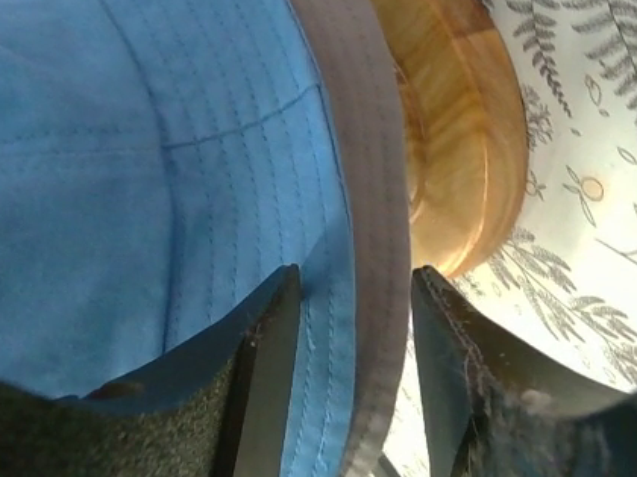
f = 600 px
Q: Looking at this photo's reflection in a mirror, which side of the picture is the wooden stand located at (x=455, y=74) on, right or left?
A: left
Q: To reach the blue hat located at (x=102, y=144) from the image centre, should the gripper move towards or away from the image's left edge?
A: towards
Q: Would a leftward sideways sweep of the gripper, in the camera's view, be the direction that could clip the blue hat?
A: yes
